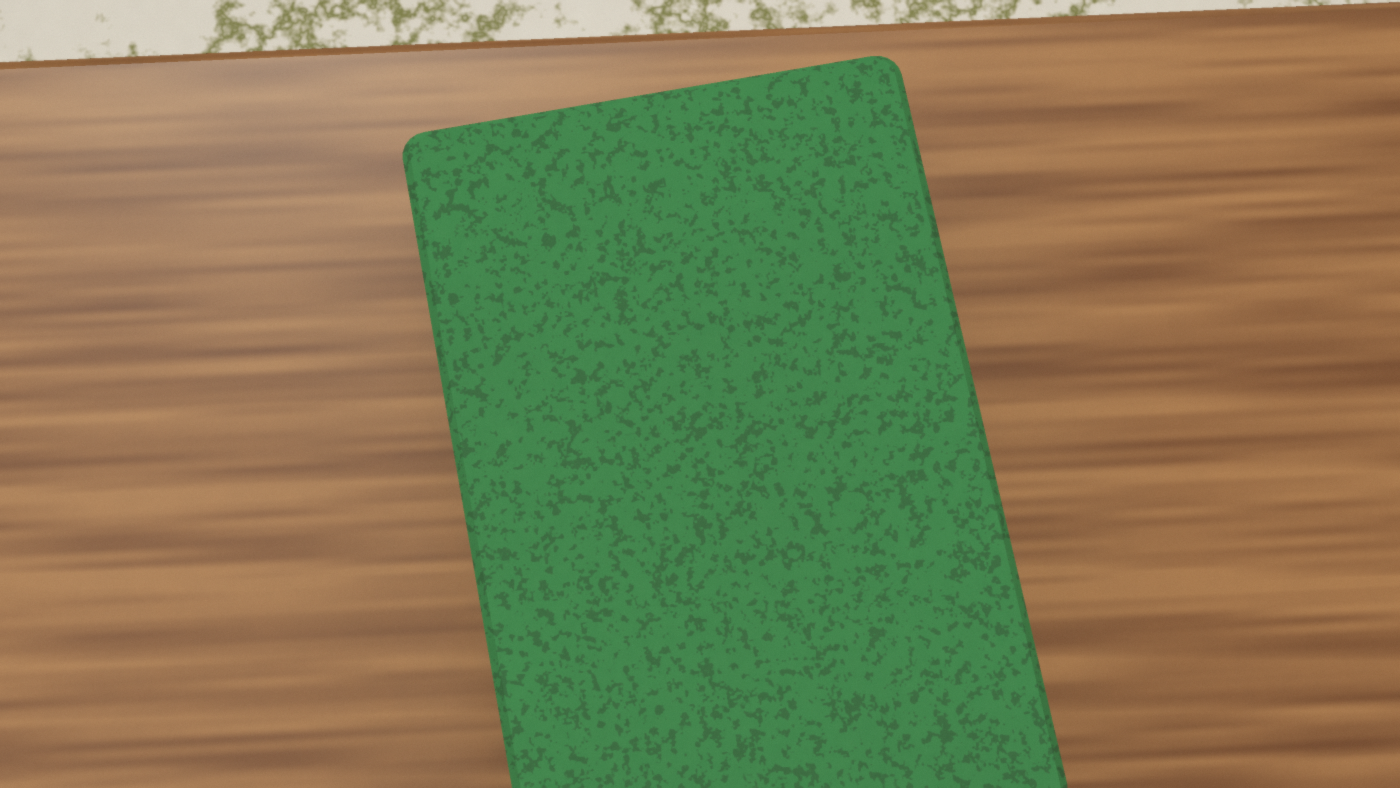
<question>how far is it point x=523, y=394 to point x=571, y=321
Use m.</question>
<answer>roughly 0.011 m</answer>
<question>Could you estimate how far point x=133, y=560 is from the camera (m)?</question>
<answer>roughly 0.348 m</answer>
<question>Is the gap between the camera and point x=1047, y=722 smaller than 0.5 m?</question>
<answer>yes</answer>
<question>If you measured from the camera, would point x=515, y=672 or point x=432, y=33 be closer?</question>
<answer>point x=515, y=672</answer>
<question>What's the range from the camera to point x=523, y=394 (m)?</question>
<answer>roughly 0.331 m</answer>
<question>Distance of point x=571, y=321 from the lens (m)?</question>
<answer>roughly 0.333 m</answer>
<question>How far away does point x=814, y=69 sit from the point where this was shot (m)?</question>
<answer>roughly 0.344 m</answer>
